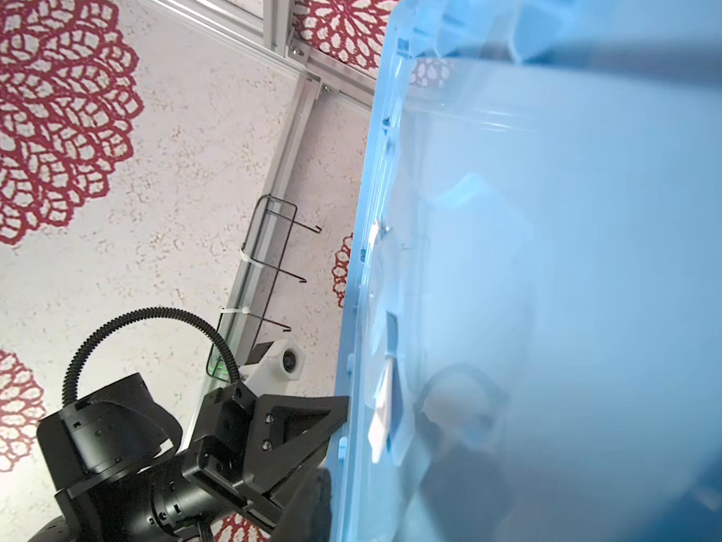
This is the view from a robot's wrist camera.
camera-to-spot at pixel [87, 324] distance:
50.5 centimeters
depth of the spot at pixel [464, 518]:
6.8 centimeters
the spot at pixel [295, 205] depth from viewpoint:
56.3 centimeters
